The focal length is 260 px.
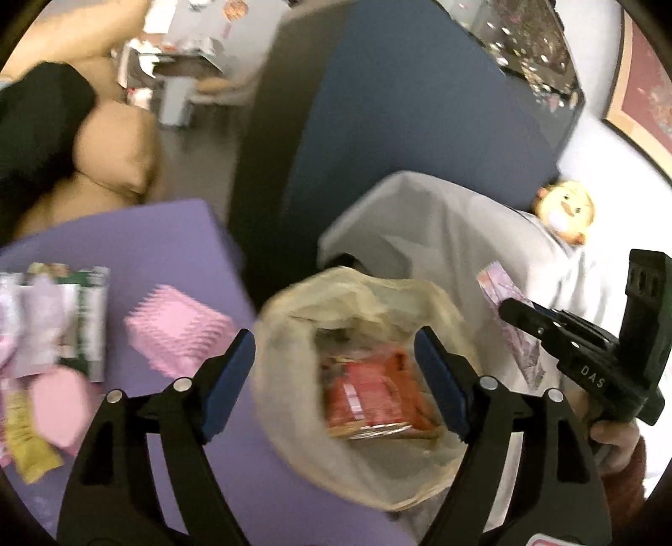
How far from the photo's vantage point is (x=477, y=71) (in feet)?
0.917

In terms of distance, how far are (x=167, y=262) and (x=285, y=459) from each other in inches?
8.62

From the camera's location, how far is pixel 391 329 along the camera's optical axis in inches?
11.77

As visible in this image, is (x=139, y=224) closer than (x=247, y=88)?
Yes

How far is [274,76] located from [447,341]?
1.878 feet

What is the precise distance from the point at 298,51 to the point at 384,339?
1.522 feet

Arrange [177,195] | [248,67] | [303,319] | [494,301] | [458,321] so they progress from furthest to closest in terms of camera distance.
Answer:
1. [248,67]
2. [177,195]
3. [458,321]
4. [303,319]
5. [494,301]

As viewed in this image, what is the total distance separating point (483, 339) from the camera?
265 millimetres

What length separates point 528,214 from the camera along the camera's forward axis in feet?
2.103

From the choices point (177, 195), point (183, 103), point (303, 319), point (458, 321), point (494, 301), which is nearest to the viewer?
point (494, 301)

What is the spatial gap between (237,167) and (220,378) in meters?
0.752

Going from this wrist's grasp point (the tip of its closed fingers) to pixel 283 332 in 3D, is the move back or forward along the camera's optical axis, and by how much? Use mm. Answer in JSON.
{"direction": "forward", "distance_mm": 76}

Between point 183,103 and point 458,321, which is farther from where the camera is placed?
point 183,103

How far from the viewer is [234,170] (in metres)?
0.719

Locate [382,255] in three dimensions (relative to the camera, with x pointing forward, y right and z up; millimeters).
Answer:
(413, 80, 21)

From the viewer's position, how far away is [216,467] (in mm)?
121

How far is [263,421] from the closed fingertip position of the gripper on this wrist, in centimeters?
7.8

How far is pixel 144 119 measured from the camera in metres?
0.295

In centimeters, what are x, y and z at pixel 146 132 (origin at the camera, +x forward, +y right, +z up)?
(30.1, -31.1, 22.7)

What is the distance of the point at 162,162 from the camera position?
0.384 m

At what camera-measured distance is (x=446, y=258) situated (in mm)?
307

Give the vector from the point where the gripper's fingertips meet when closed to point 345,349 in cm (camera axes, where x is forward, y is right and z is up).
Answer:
(16.6, 1.5, -6.1)

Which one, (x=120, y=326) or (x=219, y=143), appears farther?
(x=219, y=143)

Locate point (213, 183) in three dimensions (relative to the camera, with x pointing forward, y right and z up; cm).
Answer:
(145.7, -76.5, 54.4)

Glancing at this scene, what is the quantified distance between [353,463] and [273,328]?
0.125 meters

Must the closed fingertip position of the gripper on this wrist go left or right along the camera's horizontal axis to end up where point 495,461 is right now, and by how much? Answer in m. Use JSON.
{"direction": "right", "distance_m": 0.038}

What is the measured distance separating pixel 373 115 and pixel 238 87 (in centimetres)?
179.1
